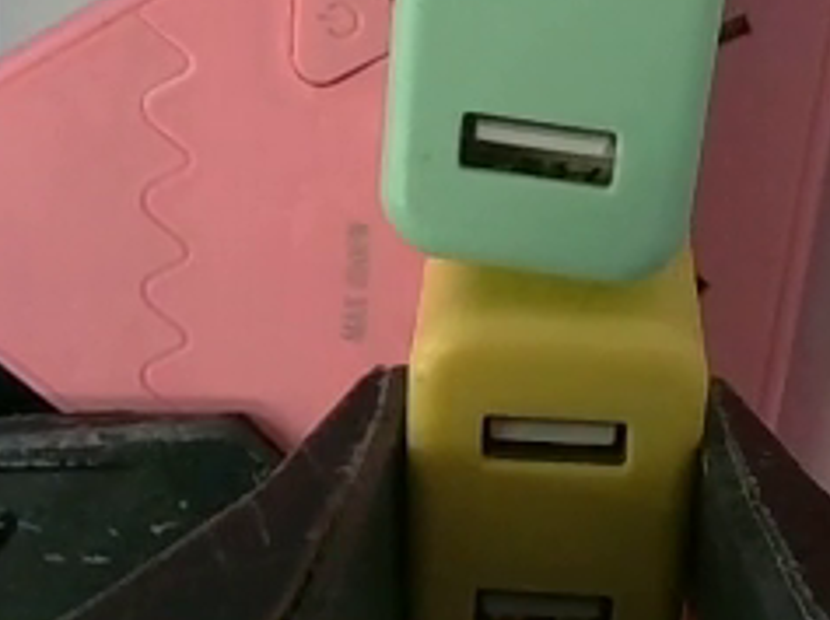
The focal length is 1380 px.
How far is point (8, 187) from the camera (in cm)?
16.5
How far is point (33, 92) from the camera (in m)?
0.161
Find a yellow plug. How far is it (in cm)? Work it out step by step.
Position in the image: (555, 415)
Edges: (407, 476), (691, 476)
Size in the image = 691 - 407 = 284 px
True size ≈ 2.5 cm
Depth = focal length * true size / size in the image = 1380 * 2.5 / 284 = 12.1 cm
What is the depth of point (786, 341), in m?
0.166
